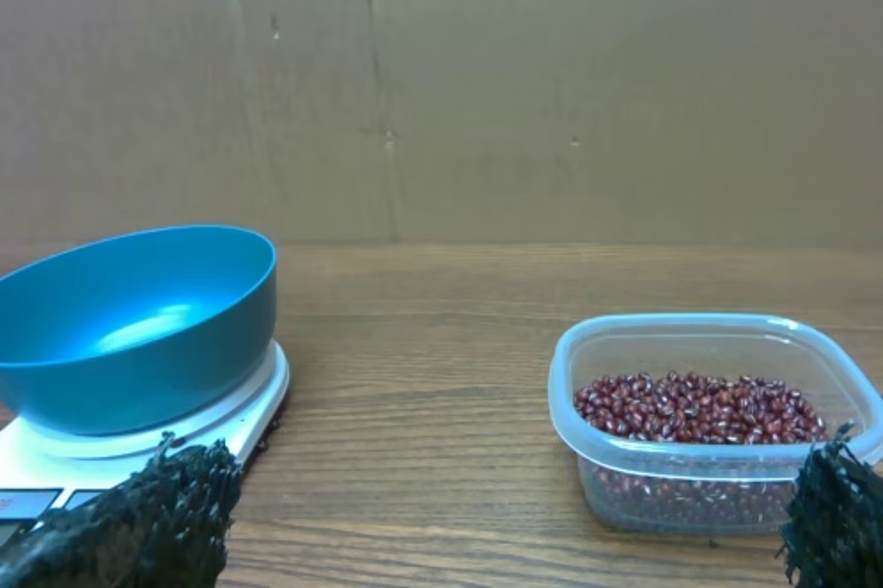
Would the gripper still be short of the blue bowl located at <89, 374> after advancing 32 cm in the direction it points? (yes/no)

No.

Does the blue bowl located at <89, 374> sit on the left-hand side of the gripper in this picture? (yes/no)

Yes.

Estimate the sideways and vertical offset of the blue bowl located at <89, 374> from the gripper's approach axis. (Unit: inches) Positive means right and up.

[-8.2, -3.6]

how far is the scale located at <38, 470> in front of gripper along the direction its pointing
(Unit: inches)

6.5

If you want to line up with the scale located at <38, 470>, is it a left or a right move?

left

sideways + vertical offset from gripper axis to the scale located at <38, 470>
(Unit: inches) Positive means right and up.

[-10.5, -6.4]

